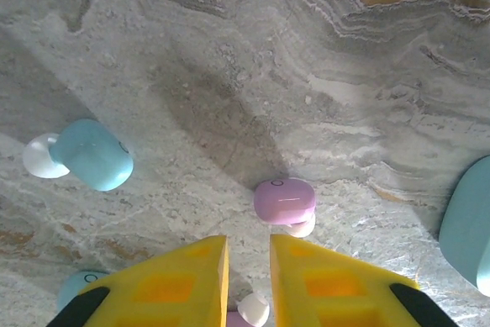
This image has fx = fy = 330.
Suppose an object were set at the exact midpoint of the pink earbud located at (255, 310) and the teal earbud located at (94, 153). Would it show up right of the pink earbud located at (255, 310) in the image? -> No
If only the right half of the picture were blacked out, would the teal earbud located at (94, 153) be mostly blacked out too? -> No
